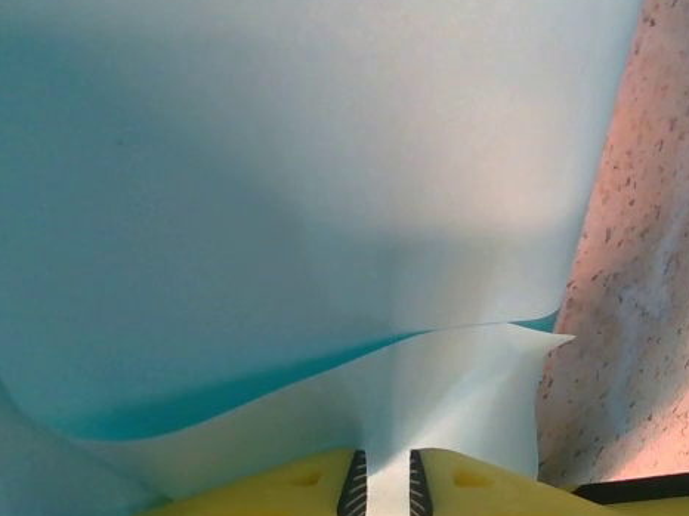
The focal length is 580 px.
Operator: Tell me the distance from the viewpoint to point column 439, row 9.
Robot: 2.8 in.
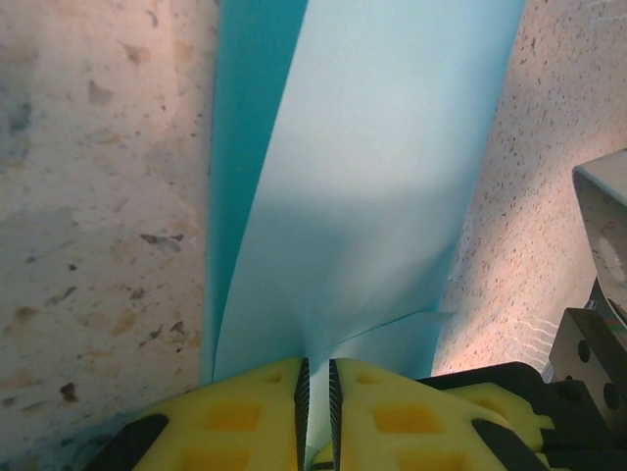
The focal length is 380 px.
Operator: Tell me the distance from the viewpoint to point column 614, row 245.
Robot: 3.1 in.
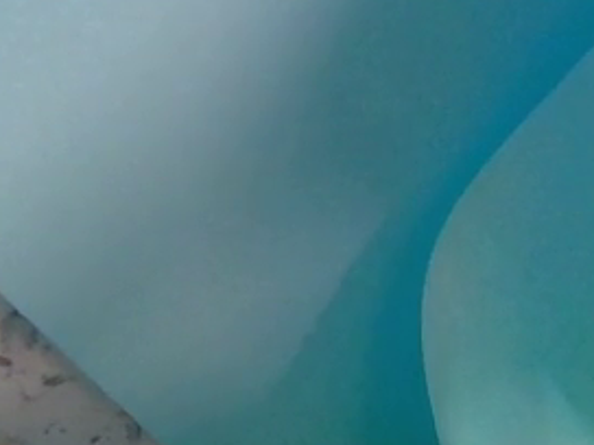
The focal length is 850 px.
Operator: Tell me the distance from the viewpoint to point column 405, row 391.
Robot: 3.6 in.
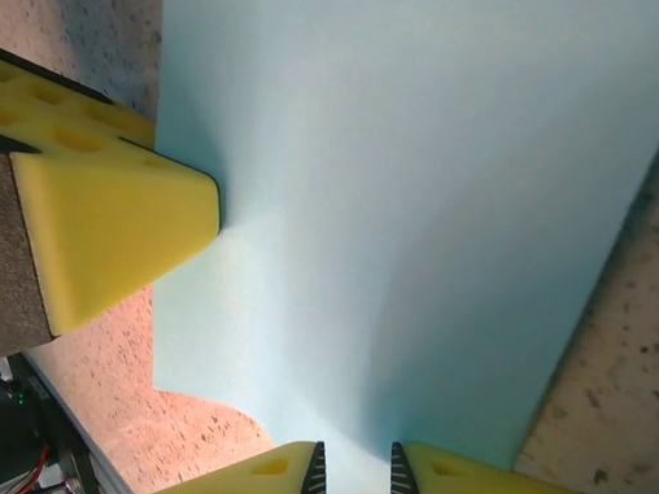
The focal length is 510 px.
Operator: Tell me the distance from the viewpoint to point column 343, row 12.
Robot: 3.0 in.
